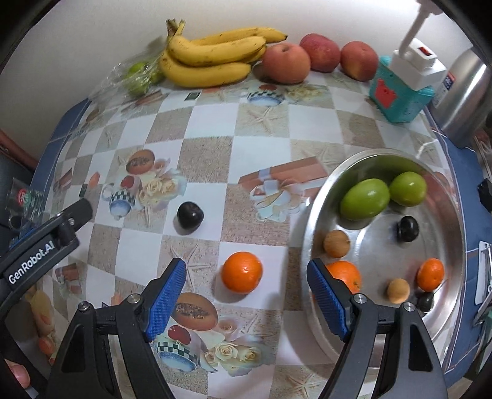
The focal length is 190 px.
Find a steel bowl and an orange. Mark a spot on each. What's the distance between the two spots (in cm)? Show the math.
Steel bowl: at (381, 258), depth: about 15.3 cm
Orange: at (241, 273), depth: about 13.8 cm
Gap in the image plane: about 14.4 cm
Depth gap = 15.3 - 13.8 = 1.5 cm
Straight-line distance = sqrt(gap in the image plane^2 + depth gap^2) = sqrt(14.4^2 + 1.5^2) = 14.5 cm
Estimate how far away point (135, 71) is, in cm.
27.6
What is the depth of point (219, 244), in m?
0.180
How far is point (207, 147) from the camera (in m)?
0.211
